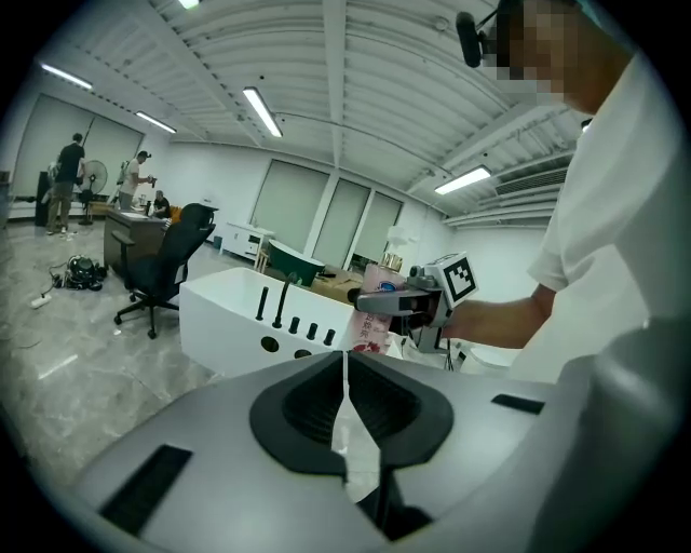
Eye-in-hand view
What's the range from the camera to pixel (441, 159)? In meters, please. Answer in a sentence. From the viewpoint of this photo, pixel (441, 159) is 2.0 m away.
the depth at pixel (275, 258)? In meters, please. Answer in a sentence. From the viewpoint of this photo, pixel (275, 258) is 3.0 m away.
Work out how far pixel (258, 181) is from pixel (423, 201). In meters, please. Answer in a sentence. Taking depth into account, pixel (258, 181) and pixel (423, 201) are 3.9 m apart.
what is distance of pixel (279, 228) to the camera
In meters, please. Answer in a sentence. The picture puts pixel (279, 228) at a depth of 3.7 m.
Compare pixel (230, 167) with pixel (428, 322): which one is closer to the camera? Answer in a sentence. Of pixel (230, 167) and pixel (428, 322), the shallower in depth is pixel (428, 322).
